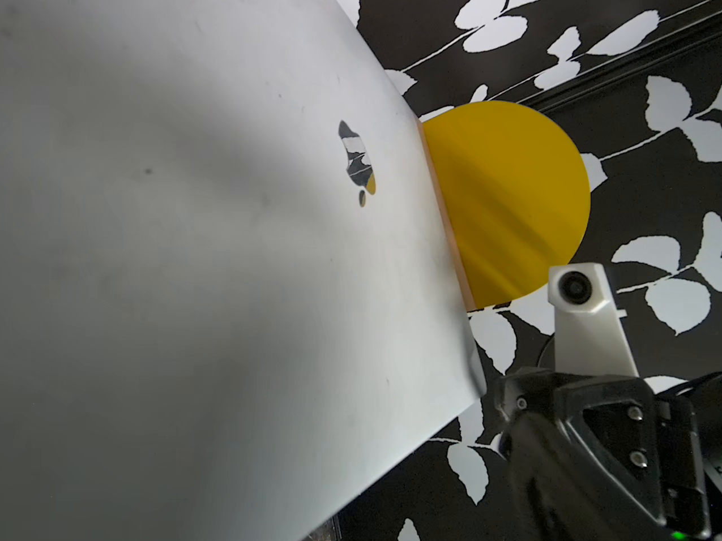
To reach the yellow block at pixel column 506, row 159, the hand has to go right.
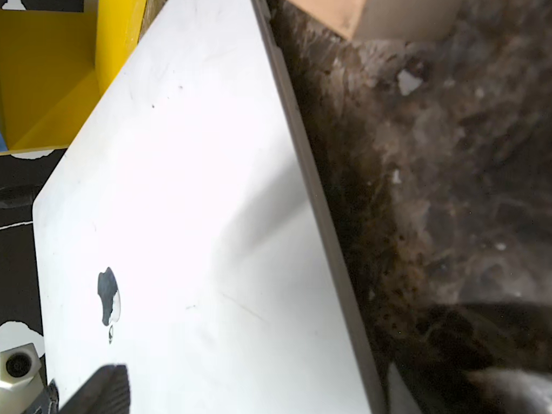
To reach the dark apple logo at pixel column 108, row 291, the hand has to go left.
